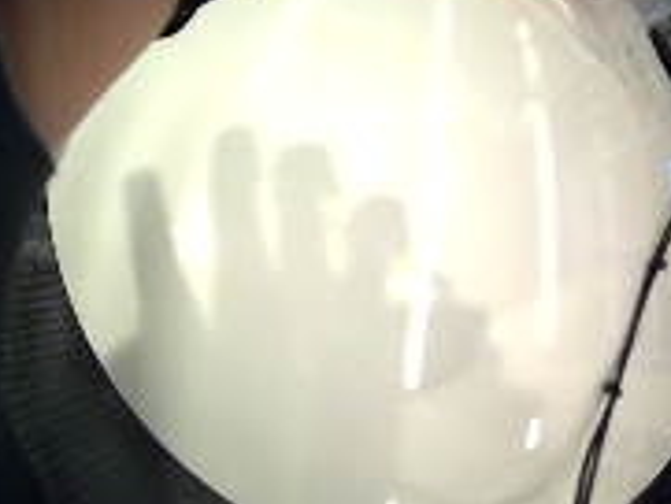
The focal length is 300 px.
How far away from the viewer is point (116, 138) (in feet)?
0.513

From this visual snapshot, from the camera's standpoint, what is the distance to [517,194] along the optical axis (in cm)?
17.1

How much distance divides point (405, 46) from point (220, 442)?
0.921 feet

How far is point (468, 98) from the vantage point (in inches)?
6.81

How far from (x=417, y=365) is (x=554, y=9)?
371 mm

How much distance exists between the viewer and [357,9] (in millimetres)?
172

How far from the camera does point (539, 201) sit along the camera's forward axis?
0.172 meters

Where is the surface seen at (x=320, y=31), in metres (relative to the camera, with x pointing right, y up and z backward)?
(-0.014, 0.148, -0.169)

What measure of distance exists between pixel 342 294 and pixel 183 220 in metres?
0.097

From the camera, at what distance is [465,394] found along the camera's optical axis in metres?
0.162

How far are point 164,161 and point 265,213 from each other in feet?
0.235

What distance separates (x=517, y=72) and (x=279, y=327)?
247 millimetres

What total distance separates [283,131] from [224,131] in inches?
1.41

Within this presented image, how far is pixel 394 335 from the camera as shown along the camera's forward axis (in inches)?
6.37

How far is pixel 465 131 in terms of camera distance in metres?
0.171

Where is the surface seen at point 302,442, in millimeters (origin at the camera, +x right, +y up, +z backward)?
(-22, -110, -155)

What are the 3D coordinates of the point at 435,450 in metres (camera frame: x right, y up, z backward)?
(0.058, -0.127, -0.159)

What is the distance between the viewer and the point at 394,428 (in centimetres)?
15.9
